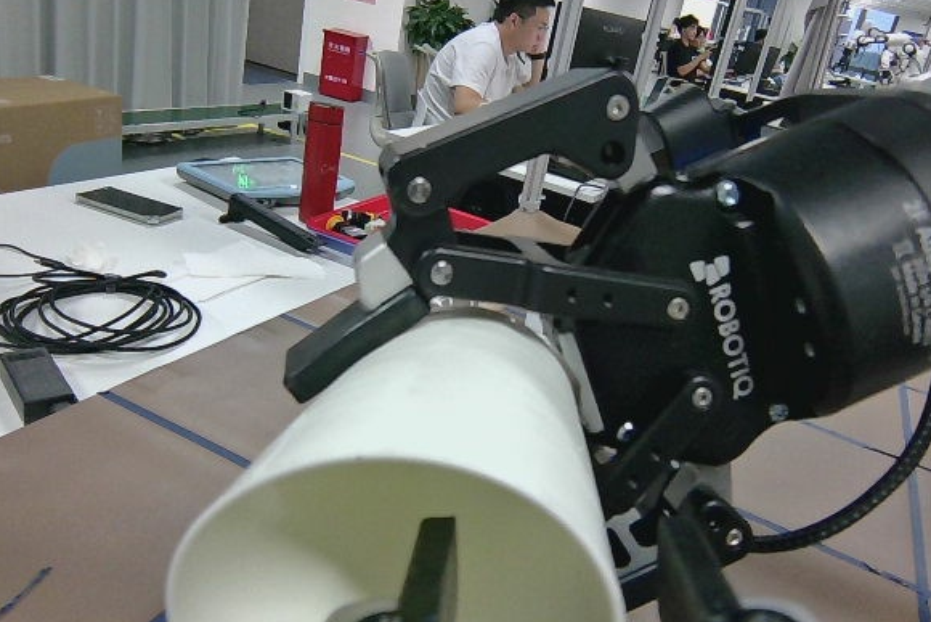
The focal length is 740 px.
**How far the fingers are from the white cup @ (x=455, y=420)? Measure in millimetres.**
Looks like 51 millimetres.

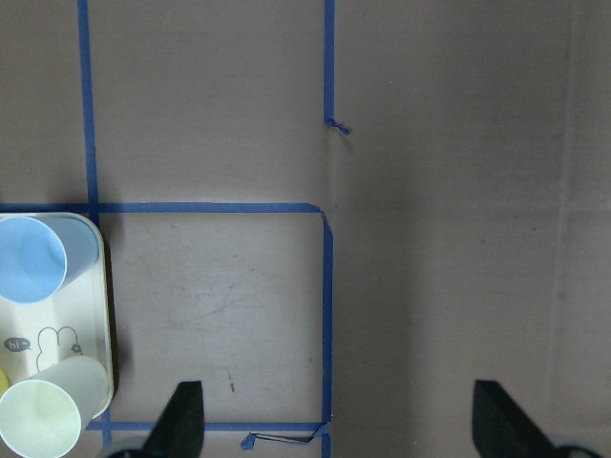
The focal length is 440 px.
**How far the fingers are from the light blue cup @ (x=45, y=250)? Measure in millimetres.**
Looks like 407 millimetres.

